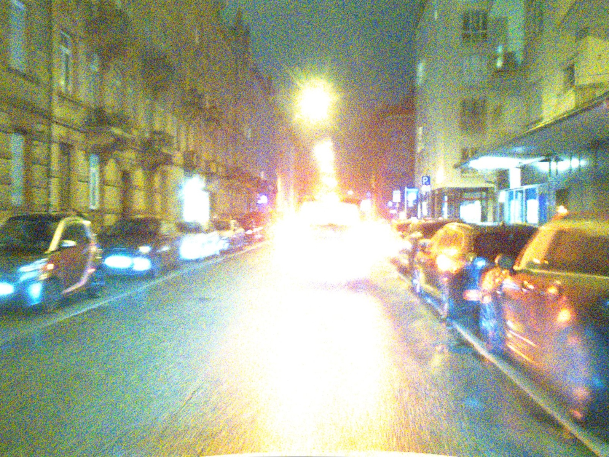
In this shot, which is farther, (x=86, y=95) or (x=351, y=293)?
(x=86, y=95)

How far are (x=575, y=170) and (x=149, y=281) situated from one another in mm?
12909

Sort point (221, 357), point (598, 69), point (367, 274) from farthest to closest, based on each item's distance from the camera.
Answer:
point (598, 69) > point (367, 274) > point (221, 357)

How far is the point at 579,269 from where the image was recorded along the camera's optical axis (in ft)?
16.4

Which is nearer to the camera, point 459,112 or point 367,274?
point 367,274

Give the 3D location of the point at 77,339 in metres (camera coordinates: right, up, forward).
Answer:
(-2.91, -1.36, 7.84)

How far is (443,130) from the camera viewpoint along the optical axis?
4153cm

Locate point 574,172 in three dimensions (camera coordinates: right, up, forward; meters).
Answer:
(8.32, 1.65, 19.05)

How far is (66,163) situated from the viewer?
2120 cm

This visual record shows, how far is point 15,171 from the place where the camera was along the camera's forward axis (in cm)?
1802

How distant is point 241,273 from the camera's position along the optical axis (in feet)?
53.7

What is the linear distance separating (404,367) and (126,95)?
75.6 feet

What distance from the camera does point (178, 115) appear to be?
3613 cm

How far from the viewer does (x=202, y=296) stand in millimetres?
11903

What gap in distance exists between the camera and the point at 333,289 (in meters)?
13.2

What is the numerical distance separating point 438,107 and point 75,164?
94.3ft

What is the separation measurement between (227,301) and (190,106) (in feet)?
89.8

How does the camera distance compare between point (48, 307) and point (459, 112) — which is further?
point (459, 112)

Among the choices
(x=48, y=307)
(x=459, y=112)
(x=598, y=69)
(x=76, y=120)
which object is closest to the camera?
(x=48, y=307)

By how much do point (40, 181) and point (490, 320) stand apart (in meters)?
15.6

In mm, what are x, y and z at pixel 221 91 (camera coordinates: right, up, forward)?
(-6617, 10359, 48684)

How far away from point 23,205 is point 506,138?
1475cm

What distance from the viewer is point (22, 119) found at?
17782 millimetres
